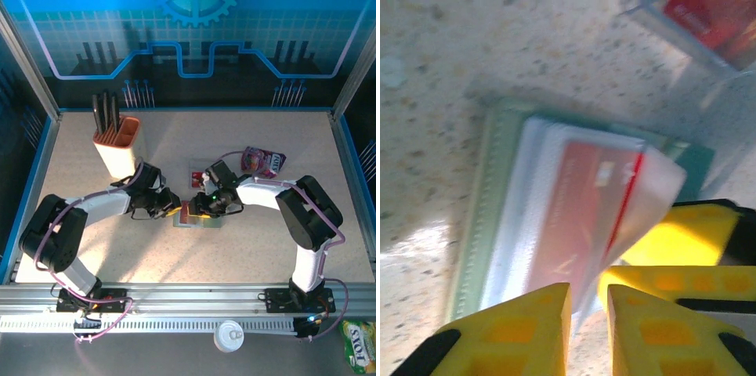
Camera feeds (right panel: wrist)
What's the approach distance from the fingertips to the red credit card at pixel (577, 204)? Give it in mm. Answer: 38 mm in the pointing direction.
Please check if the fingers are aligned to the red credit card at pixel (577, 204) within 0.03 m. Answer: Yes
